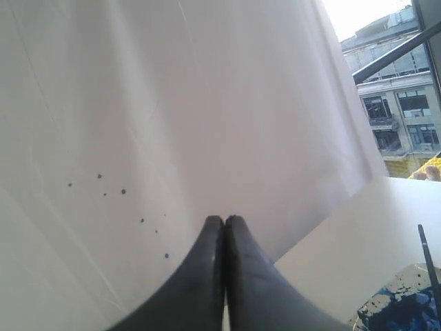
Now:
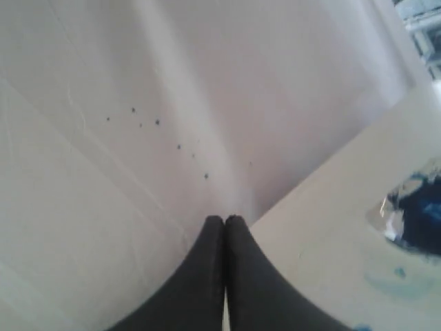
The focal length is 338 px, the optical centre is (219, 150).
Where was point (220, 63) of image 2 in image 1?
[197, 136]
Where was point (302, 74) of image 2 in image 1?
[274, 155]
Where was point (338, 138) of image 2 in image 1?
[300, 221]
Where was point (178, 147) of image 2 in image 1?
[141, 220]
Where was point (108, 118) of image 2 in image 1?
[70, 184]
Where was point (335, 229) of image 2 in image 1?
out of view
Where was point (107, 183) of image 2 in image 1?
[54, 259]
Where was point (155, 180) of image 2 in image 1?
[110, 257]
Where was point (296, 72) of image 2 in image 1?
[268, 153]
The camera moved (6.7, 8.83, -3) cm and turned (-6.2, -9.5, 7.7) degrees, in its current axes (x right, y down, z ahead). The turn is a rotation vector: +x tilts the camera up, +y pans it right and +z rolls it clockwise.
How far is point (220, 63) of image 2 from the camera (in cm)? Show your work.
Match in image 1: (197, 136)
Lens distortion: small
Without the rotation = (197, 136) rotated by (6.2, 9.5, -7.7) degrees = (249, 98)
Parallax in y = 98 - 63 = 35 px
Pixels from centre = 98 - 150 = -52 px
Depth = (focal length * move down - pixels from centre * move ahead) / parallax = (338 * 8.83 - (-52) * (-3)) / 35 = (2984.54 - 156) / 35 = 2828.54 / 35 = 80.8 cm
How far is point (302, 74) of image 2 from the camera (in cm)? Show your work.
Match in image 1: (274, 155)
Lens distortion: small
Without the rotation = (274, 155) rotated by (6.2, 9.5, -7.7) degrees = (332, 106)
Parallax in y = 106 - 74 = 32 px
Pixels from centre = 106 - 150 = -44 px
Depth = (focal length * move down - pixels from centre * move ahead) / parallax = (338 * 8.83 - (-44) * (-3)) / 32 = (2984.54 - 132) / 32 = 2852.54 / 32 = 89.1 cm
